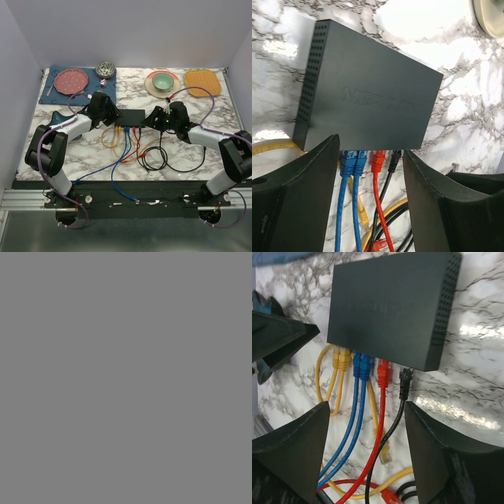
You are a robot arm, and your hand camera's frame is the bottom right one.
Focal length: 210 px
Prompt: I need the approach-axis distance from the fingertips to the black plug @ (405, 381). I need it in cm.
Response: Looks like 4.8 cm.

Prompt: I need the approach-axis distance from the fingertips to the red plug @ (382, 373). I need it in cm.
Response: Looks like 6.8 cm.

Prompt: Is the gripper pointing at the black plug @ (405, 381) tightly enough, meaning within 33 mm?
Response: Nope

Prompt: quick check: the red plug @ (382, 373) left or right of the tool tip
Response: Right.

